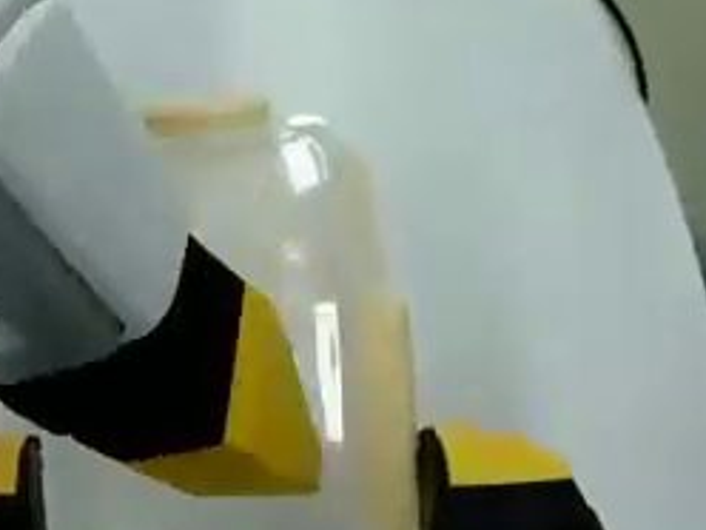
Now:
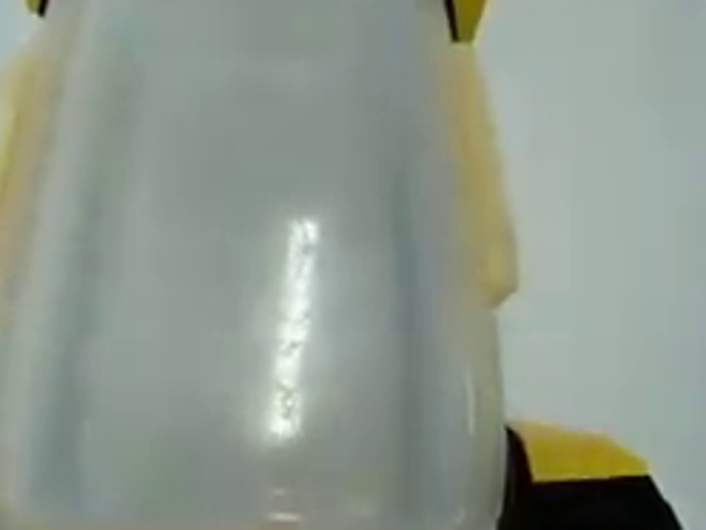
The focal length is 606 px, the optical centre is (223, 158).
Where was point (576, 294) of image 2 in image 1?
out of view
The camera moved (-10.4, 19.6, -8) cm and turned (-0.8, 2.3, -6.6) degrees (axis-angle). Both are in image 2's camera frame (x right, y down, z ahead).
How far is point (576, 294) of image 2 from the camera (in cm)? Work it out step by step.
Match in image 1: out of view, so can't triangulate
Depth by eye ~ 17.6 cm
